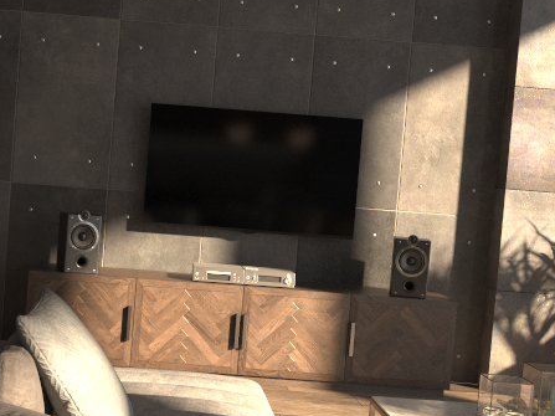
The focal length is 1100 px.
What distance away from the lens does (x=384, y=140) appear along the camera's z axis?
671 cm

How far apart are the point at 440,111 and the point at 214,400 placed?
334 centimetres

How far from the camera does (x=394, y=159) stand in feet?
22.1

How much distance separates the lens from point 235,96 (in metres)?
6.60

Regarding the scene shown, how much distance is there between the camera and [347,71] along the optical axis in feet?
21.9

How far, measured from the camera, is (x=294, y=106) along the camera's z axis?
6.64 metres

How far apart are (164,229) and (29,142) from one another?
0.97 meters

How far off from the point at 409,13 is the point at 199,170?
1.58 meters

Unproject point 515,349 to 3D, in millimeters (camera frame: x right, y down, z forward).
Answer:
(1405, 841, 6649)

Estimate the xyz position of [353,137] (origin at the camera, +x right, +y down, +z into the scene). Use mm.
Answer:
(445, -421, 6605)

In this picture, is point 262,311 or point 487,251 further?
point 487,251

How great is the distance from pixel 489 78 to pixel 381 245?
1193 mm

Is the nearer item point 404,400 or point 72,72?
point 404,400

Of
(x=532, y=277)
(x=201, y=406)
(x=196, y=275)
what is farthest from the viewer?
(x=532, y=277)

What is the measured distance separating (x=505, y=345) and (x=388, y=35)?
198 cm

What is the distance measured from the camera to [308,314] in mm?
6172

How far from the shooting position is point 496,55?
266 inches

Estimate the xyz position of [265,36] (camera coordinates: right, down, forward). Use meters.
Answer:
(-0.08, -1.03, 6.60)

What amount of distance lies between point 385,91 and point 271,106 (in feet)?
2.28

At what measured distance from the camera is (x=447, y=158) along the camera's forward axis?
22.2ft

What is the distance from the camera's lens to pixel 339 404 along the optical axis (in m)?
5.86

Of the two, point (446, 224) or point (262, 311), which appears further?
point (446, 224)

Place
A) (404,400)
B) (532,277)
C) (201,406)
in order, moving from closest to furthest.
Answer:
(201,406)
(404,400)
(532,277)
